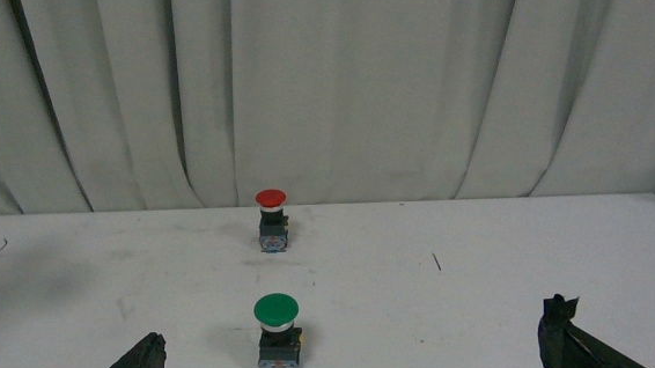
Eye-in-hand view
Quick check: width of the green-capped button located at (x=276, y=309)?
approx. 3.7 cm
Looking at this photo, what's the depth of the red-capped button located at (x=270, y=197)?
approx. 58.1 cm
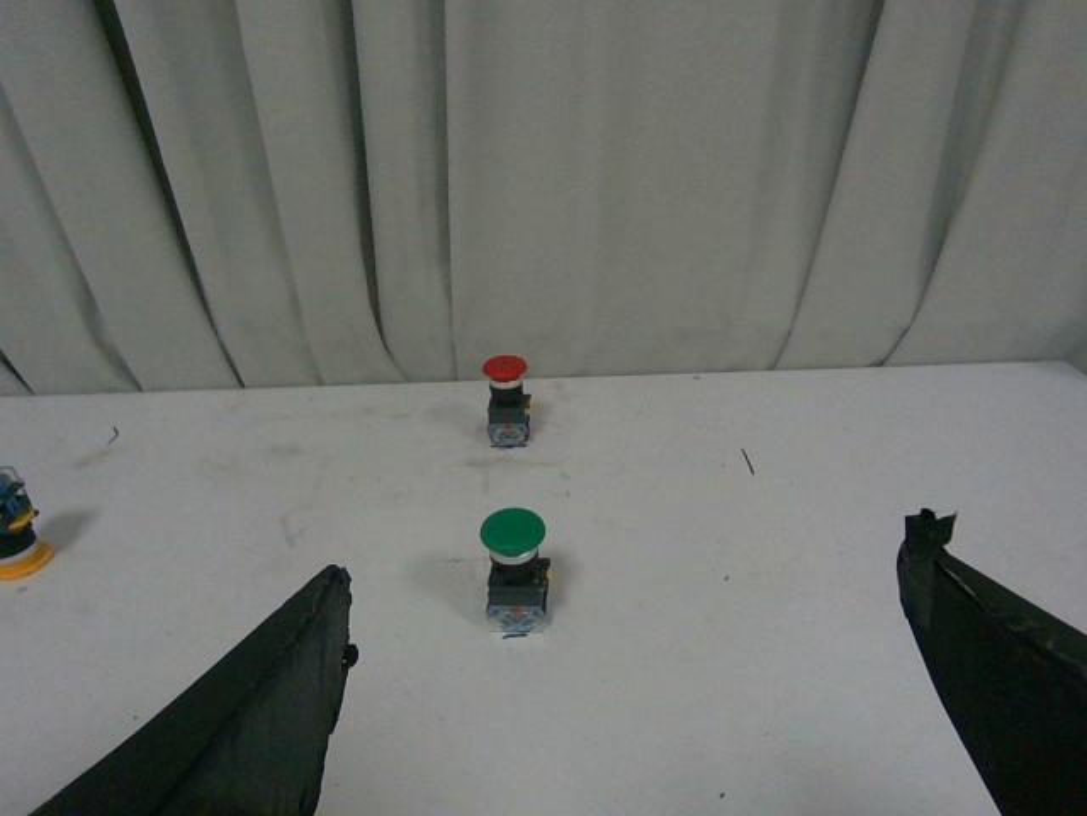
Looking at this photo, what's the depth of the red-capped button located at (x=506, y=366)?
approx. 58.1 cm
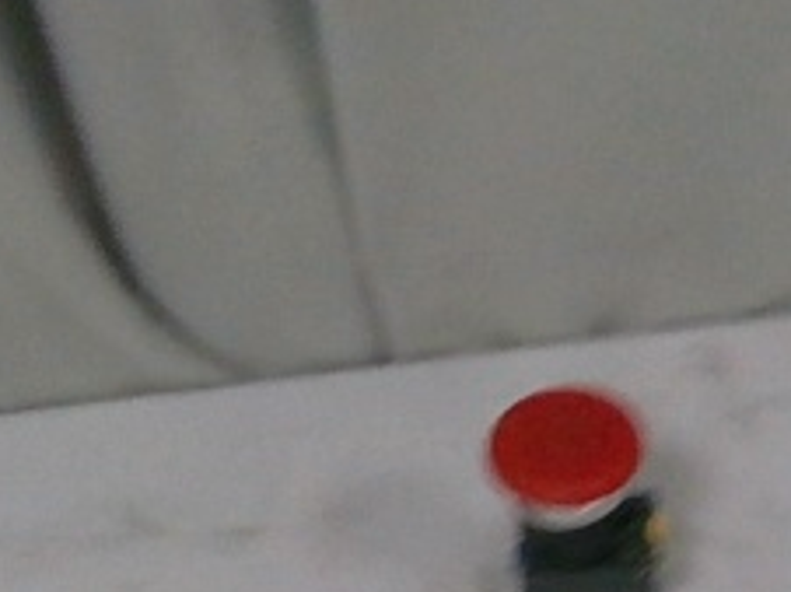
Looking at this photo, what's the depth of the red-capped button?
approx. 33.5 cm
